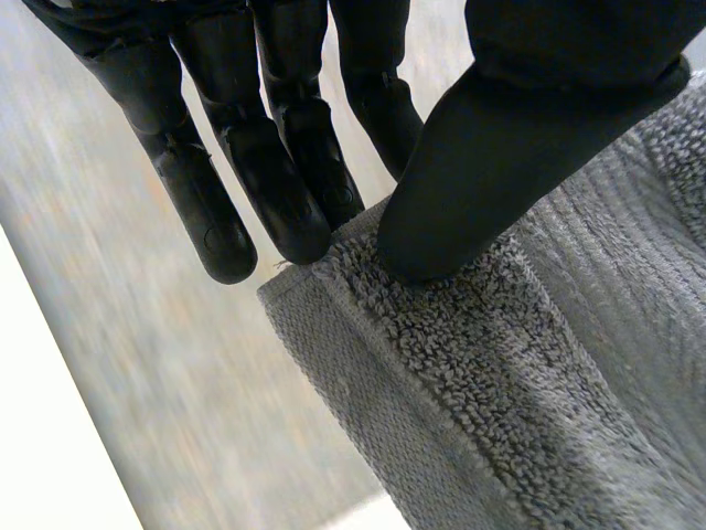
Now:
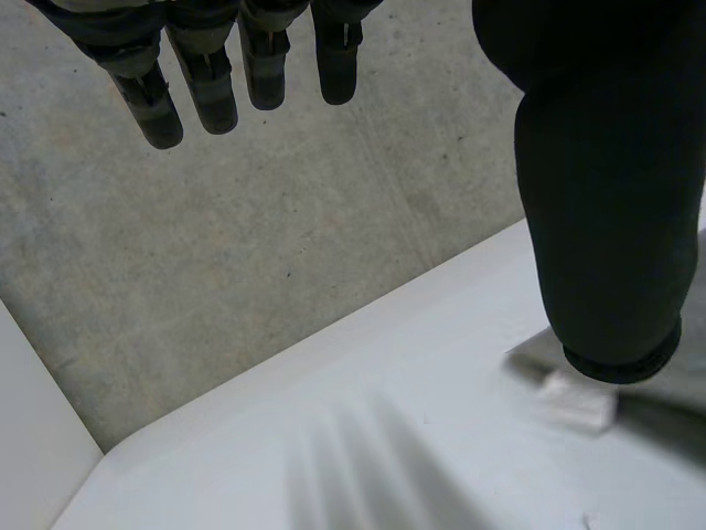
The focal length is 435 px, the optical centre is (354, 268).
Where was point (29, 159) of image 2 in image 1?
[146, 326]
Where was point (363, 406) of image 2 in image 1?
out of view
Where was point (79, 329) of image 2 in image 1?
[175, 486]
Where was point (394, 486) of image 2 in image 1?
out of view
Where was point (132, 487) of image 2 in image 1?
out of view
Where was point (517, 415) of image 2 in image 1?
out of view
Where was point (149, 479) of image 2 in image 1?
out of view
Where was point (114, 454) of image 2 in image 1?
out of view
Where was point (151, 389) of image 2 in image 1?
out of view
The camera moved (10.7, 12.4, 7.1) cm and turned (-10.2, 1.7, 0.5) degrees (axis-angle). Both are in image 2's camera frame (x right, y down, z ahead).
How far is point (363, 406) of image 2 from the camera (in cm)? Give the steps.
Same point in image 1: out of view, so can't triangulate
Depth by eye ≈ 36.8 cm
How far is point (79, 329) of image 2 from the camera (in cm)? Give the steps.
Same point in image 1: (175, 486)
Lens distortion: small
With the camera's turn undone = (175, 486) rotated by (10.2, -1.7, -0.5) degrees = (174, 400)
Shift in x = 174 − 79 = 95 px
Pixels from centre = 174 − 354 = -180 px
Depth = (focal length × move right − pixels from centre × move ahead) ÷ shift = (435 × 10.7 − (-180) × 7.1) ÷ 95 = (4654.5 − (-1278)) ÷ 95 = 5932.5 ÷ 95 = 62.4 cm
